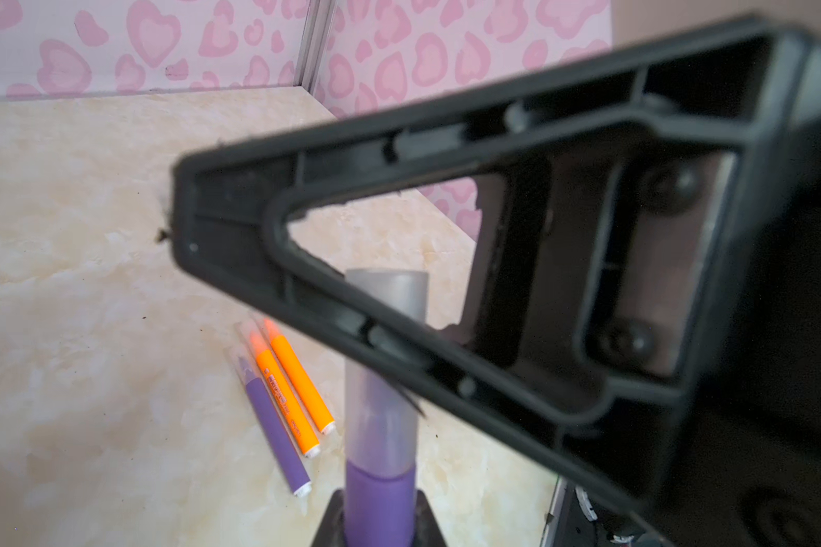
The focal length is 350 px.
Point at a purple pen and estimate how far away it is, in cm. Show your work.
Location: (269, 418)
Edges: (234, 346), (305, 495)
Apparent size = √((305 - 234)² + (495 - 346)²) = 165 px
True size ≈ 13.8 cm
Distance from the camera = focal length · true size / apparent size = 350 · 13.8 / 165 = 29.3 cm
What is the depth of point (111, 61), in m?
0.467
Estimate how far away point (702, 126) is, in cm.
4.3
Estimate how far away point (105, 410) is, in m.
0.259
